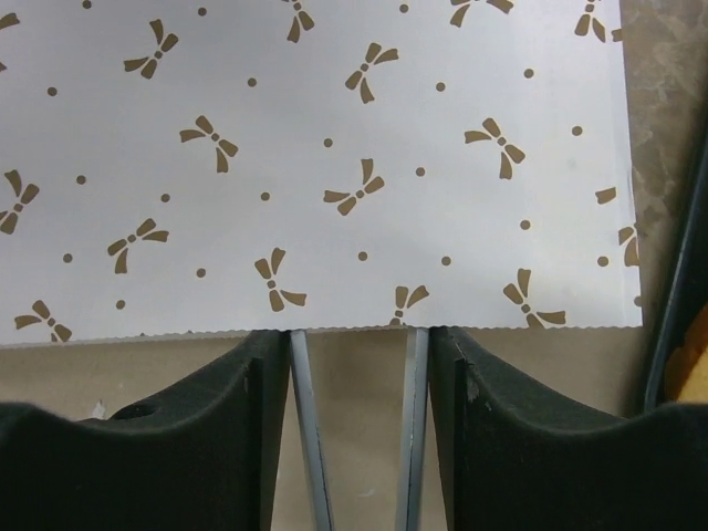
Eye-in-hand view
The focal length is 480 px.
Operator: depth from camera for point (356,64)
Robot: Around 13.0 cm.
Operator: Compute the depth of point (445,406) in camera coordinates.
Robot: Around 11.3 cm.
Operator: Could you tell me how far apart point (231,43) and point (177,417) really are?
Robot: It comes to 10.3 cm.
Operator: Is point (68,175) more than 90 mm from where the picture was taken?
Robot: yep
